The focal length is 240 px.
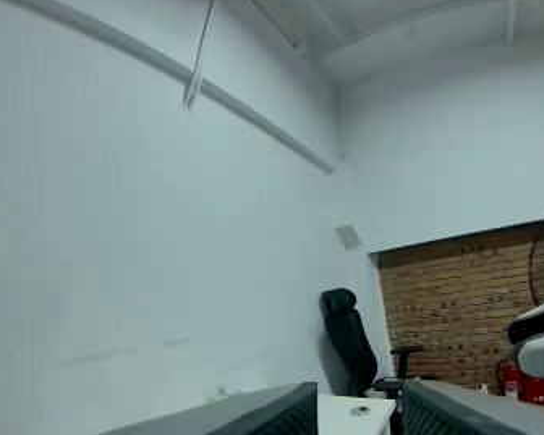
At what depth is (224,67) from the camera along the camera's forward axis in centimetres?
122.6

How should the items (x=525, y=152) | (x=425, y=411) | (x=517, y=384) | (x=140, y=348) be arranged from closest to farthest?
(x=425, y=411) < (x=140, y=348) < (x=517, y=384) < (x=525, y=152)

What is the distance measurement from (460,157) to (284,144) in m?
1.297

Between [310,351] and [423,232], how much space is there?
119.8 cm

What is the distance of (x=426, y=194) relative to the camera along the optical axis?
5.276 ft

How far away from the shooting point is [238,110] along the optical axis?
1318 mm

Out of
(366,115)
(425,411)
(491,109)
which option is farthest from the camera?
(366,115)

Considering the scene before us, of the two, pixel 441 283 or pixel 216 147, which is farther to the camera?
pixel 441 283

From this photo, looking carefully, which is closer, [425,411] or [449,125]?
[425,411]

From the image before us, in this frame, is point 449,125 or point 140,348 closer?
point 140,348

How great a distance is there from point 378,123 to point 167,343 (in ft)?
7.058

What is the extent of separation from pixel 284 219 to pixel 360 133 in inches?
48.96

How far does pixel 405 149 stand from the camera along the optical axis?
178.7cm

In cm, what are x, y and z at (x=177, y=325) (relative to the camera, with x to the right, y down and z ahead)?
(-33.2, 34.1, 79.1)

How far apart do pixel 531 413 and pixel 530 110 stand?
233.3cm

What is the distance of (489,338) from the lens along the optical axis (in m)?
1.177

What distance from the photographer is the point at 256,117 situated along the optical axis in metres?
1.376

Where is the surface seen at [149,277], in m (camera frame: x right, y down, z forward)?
(-0.395, 0.173, 0.782)

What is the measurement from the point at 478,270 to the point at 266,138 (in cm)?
177.2

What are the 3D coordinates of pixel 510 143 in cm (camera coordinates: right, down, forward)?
(166.1, -67.0, 124.0)

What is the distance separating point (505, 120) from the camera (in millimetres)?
1287

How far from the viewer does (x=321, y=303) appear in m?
1.452

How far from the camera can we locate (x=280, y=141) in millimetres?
1580
